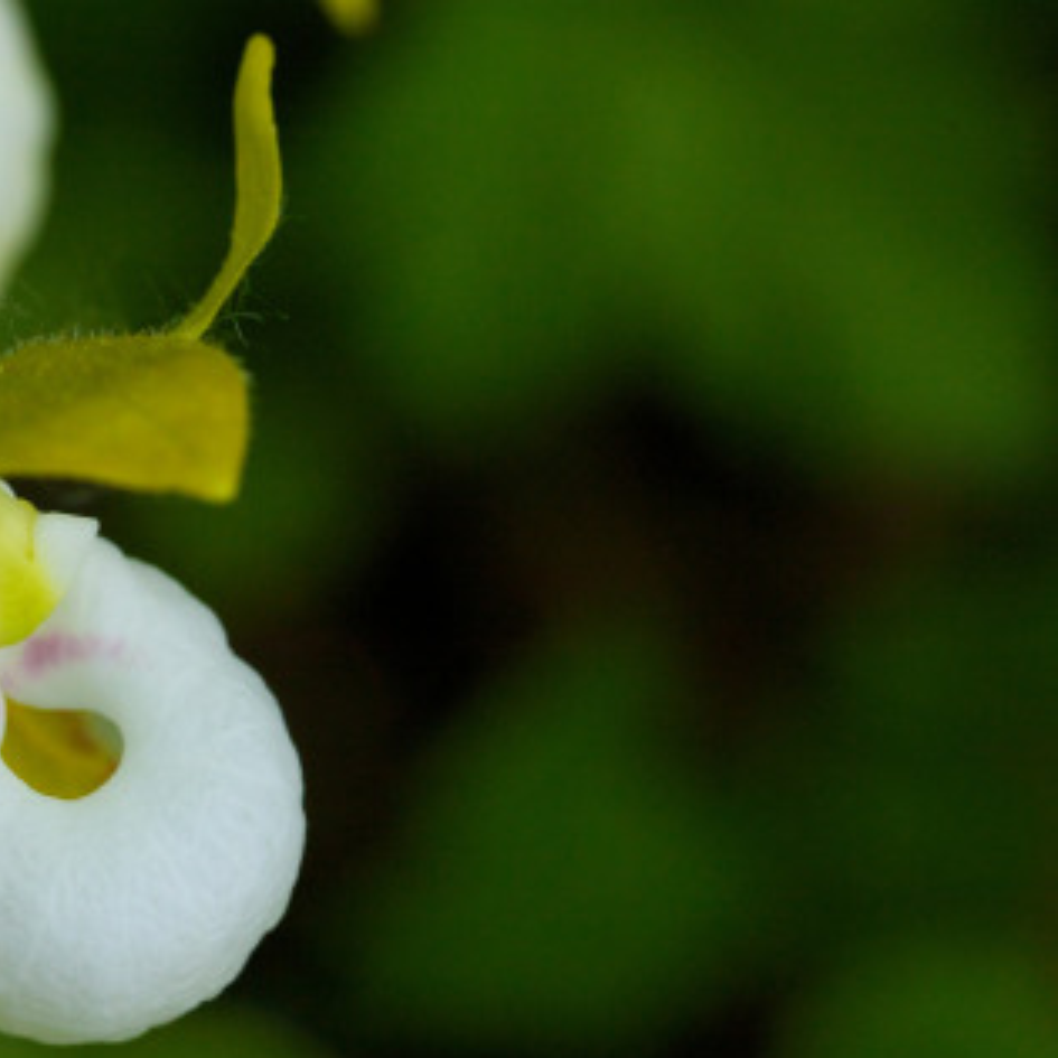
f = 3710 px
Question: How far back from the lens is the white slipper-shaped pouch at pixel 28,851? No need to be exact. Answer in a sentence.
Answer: Seen from the camera, the white slipper-shaped pouch at pixel 28,851 lies at a depth of 12 cm.

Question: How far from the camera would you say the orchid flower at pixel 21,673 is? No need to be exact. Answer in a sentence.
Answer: In this image, the depth of the orchid flower at pixel 21,673 is roughly 13 cm.

